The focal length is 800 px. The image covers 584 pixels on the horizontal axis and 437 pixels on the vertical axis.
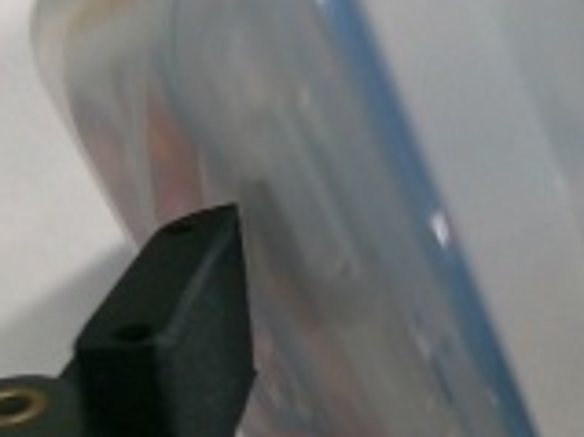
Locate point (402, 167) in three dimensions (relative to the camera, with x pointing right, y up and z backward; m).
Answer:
(0.013, 0.006, -0.091)

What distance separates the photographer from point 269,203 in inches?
4.15

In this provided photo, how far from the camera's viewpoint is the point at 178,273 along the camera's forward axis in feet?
0.299

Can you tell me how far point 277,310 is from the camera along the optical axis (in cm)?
11.5

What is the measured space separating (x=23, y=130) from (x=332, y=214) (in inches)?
4.56

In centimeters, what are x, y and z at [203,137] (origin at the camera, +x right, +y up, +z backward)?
(-1.1, 1.1, -11.0)

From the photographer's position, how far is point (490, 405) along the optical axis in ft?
0.312

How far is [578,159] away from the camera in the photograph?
14.1 centimetres

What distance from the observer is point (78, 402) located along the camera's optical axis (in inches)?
2.99

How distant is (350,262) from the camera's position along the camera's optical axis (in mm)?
100

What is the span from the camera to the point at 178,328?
3.16 inches

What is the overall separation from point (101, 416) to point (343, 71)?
4.4 centimetres

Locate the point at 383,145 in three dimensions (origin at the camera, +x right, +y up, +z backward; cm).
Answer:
(1.1, 0.8, -9.1)

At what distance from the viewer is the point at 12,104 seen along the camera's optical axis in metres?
0.195
